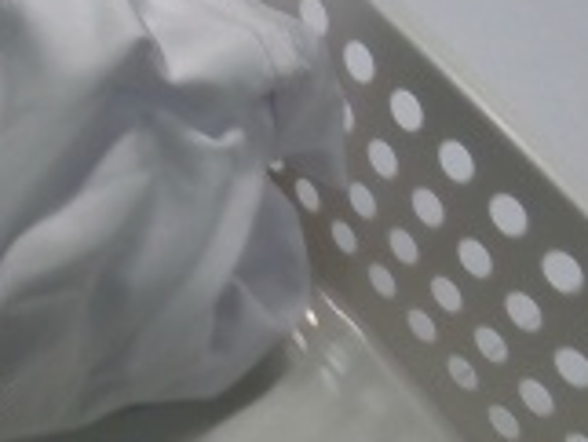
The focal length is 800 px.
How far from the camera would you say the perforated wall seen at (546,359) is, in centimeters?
16.3 cm from the camera.

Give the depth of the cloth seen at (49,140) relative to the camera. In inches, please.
I'd say 4.9 in.

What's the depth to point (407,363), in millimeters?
Maybe 204 mm.

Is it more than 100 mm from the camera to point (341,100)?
Yes

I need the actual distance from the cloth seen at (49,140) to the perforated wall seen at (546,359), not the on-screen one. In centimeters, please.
roughly 10.6 cm

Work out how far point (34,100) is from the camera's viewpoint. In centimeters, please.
Point (34,100) sits about 12.4 cm away.

